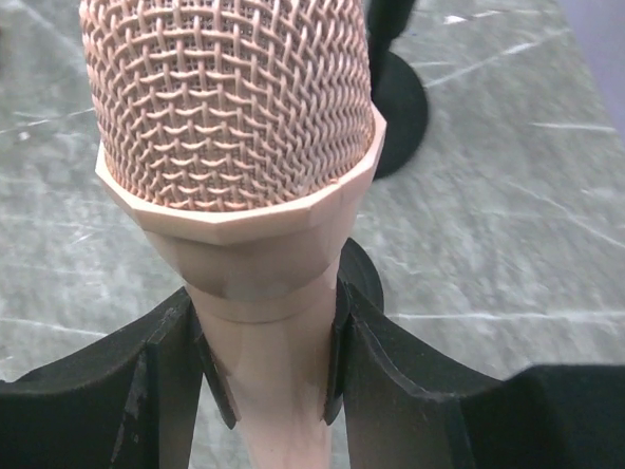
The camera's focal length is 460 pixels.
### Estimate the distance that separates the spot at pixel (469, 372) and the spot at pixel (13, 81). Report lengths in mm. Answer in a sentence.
It comes to 409 mm.

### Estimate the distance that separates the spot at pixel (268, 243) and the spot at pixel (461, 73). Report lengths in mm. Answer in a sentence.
It comes to 351 mm.

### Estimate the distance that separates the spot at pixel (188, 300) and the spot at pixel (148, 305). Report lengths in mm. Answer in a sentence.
It comes to 223 mm.

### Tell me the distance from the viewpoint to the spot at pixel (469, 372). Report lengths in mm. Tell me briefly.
79 mm, roughly.

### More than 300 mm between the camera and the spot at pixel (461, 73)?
Yes

